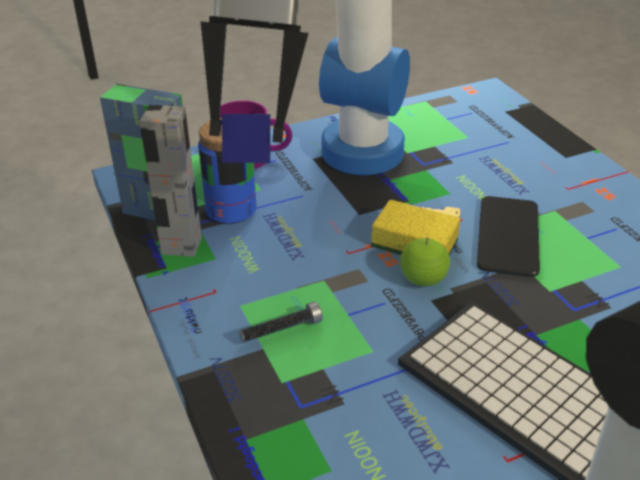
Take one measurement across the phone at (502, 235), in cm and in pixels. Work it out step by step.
Actual span ~ 7.6 cm
Opposite edges: (479, 234), (538, 238)
Apparent span = sqrt((538 - 479)**2 + (238 - 234)**2) = 59 px
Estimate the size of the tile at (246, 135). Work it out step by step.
Actual span ~ 4.9 cm
Opposite edges: (246, 114), (246, 162)
Apparent span = 162 - 114 = 48 px
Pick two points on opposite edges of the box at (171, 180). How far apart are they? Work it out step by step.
Actual span ~ 5.3 cm
Opposite edges: (150, 183), (193, 178)
Apparent span = sqrt((193 - 150)**2 + (183 - 178)**2) = 43 px
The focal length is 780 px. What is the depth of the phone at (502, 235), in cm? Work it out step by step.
Depth = focal length * actual span / apparent span = 780 * 7.6 / 59 = 100.5 cm
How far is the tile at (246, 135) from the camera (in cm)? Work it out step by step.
Depth = focal length * actual span / apparent span = 780 * 4.9 / 48 = 79.6 cm
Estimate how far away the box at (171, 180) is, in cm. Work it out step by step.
Depth = focal length * actual span / apparent span = 780 * 5.3 / 43 = 96.1 cm
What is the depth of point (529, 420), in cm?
77.1
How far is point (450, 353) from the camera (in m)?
0.840
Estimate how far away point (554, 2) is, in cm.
391.2
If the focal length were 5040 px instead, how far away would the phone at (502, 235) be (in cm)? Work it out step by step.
Depth = focal length * actual span / apparent span = 5040 * 7.6 / 59 = 649.2 cm
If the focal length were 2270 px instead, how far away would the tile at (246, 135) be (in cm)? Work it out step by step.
Depth = focal length * actual span / apparent span = 2270 * 4.9 / 48 = 231.7 cm
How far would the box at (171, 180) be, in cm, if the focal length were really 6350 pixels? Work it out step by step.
Depth = focal length * actual span / apparent span = 6350 * 5.3 / 43 = 782.7 cm
